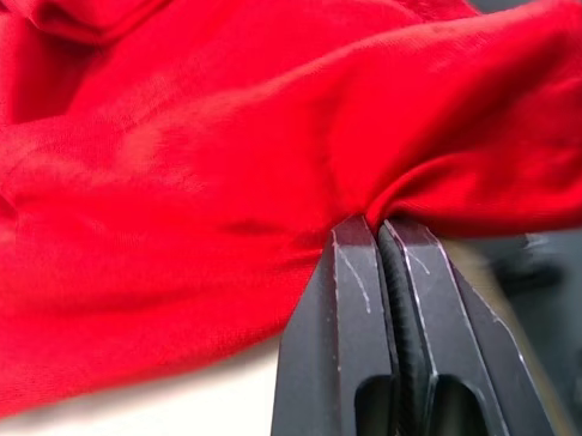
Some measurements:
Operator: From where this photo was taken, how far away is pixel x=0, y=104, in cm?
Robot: Roughly 16.4 cm.
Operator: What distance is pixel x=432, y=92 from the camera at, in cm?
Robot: Roughly 8.8 cm from the viewpoint.
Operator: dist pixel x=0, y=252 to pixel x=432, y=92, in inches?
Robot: I'd say 5.0 in.
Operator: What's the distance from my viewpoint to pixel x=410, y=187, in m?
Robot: I'd estimate 0.088 m.
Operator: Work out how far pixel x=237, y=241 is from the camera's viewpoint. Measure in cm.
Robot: About 11.3 cm from the camera.
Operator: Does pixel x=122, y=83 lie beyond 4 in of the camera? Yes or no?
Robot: Yes.
